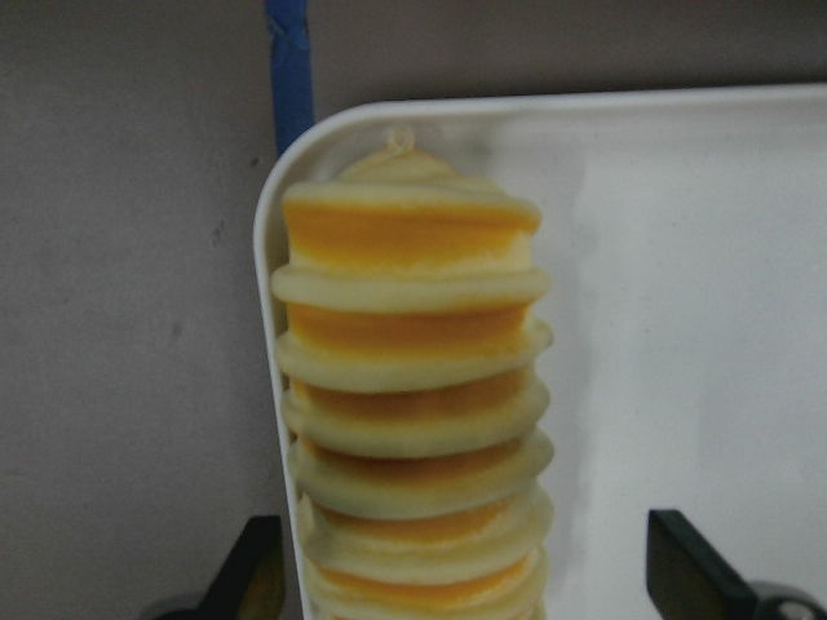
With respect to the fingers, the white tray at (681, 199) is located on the right.
